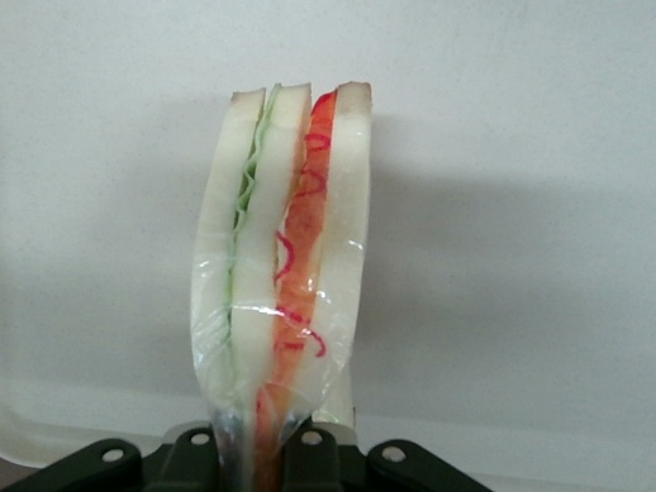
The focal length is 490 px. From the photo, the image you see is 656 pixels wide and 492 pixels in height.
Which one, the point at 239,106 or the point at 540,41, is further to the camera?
the point at 540,41

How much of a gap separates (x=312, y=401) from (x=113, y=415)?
0.17 m

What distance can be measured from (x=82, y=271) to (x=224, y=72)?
11.4 cm

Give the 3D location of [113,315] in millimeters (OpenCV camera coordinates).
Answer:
(-104, 34, 233)

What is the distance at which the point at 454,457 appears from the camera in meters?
0.26

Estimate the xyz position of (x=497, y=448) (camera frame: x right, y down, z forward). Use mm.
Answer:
(89, 107, 262)

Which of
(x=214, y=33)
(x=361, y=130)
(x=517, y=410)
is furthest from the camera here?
(x=517, y=410)

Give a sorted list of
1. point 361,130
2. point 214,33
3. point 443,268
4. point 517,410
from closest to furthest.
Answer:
point 361,130, point 214,33, point 443,268, point 517,410

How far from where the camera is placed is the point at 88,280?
0.746 ft

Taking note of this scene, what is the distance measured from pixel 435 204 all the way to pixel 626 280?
9.9cm

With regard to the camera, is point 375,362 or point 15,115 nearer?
point 15,115

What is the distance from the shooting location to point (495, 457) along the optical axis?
264mm

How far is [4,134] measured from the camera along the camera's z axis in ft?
0.68

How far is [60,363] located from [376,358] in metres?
0.16

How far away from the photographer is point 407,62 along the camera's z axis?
0.667ft

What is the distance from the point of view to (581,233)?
227 millimetres

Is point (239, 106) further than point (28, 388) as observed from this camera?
No

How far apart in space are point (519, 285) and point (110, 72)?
0.673ft

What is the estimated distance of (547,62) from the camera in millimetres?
205

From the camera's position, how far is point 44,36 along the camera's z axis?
0.20m

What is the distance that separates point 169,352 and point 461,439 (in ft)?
0.52

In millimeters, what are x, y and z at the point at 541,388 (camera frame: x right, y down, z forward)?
(107, 72, 252)

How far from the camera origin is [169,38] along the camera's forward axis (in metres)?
0.20
